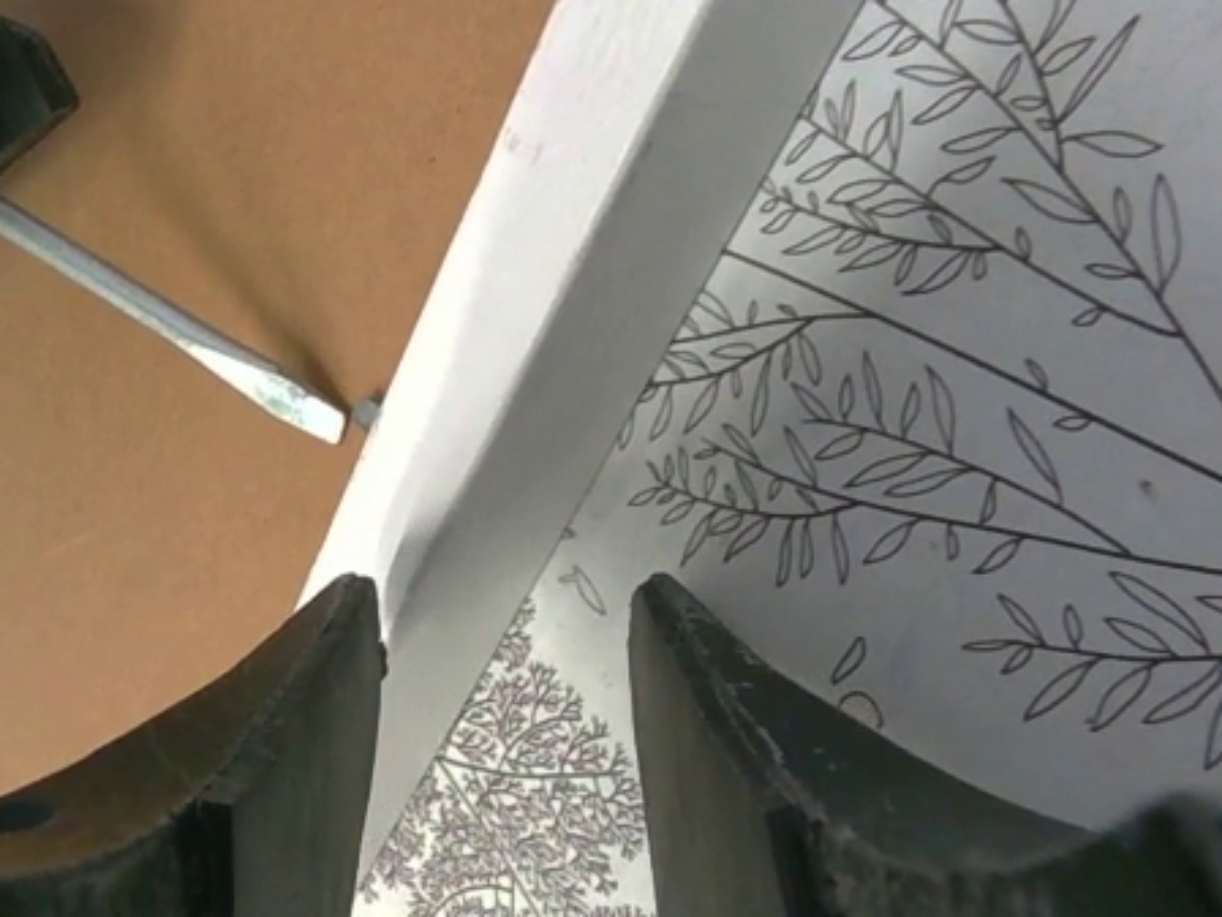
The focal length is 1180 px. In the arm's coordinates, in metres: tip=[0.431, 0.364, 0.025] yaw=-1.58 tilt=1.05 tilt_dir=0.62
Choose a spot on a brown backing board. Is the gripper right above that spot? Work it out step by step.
Brown backing board: pixel (36, 515)
Spot straight below the gripper: (600, 577)
Offset right in the image ≈ -0.132 m
Offset up in the image ≈ -0.002 m
Image right, in the arm's axes = (cos(yaw), sin(yaw)) = (cos(-1.58), sin(-1.58)) = (-0.009, -1.000)
Image up, in the arm's axes = (-sin(yaw), cos(yaw)) = (1.000, -0.009)
Move = offset right × image right + offset up × image up = -0.132 × (-0.009, -1.000) + (-0.002) × (1.000, -0.009) = (-0.001, 0.132) m
New position = tip + move = (0.431, 0.364) + (-0.001, 0.132) = (0.430, 0.496) m
Length of the move = √((-0.001)² + 0.132²) = 0.132 m
Lined up (within 0.02 m)? 0.132 ≥ 0.02, so no
